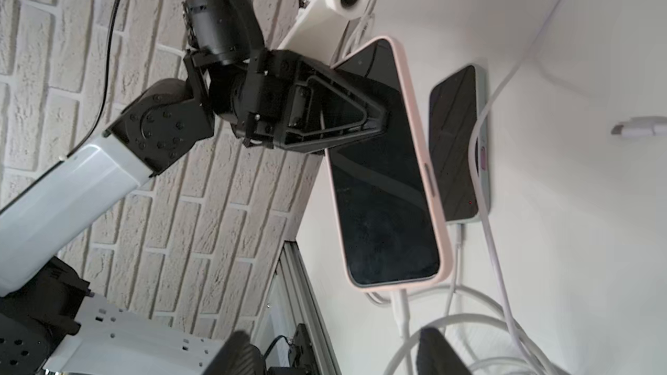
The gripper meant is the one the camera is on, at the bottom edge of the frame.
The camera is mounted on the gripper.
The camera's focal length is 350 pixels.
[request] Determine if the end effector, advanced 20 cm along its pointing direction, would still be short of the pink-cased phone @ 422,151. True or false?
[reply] False
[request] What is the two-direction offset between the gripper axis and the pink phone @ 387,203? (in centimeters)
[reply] Right by 2.9 cm and down by 3.4 cm
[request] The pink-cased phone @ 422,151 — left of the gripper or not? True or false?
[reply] False
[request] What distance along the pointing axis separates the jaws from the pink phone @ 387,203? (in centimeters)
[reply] 11.5 cm
